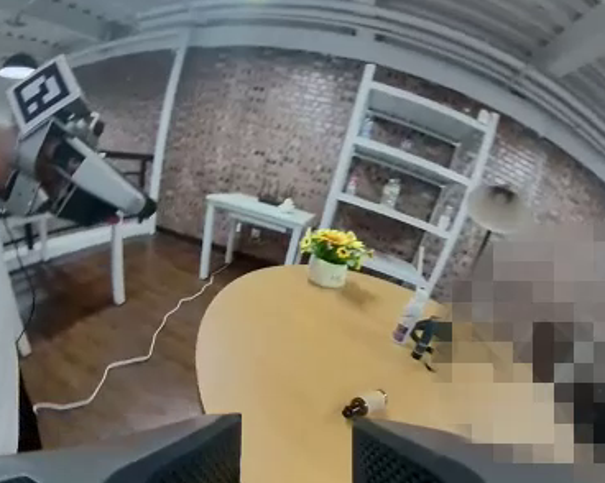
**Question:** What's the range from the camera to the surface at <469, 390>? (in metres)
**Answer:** 0.422 m

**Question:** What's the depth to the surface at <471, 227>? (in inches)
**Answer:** 88.2 in

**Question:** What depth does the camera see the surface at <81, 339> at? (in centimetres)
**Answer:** 105.2 cm

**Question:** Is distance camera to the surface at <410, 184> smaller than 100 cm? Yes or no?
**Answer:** no

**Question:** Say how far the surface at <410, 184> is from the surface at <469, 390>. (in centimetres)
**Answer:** 221.1 cm

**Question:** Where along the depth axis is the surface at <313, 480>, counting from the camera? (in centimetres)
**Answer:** 19.4 cm

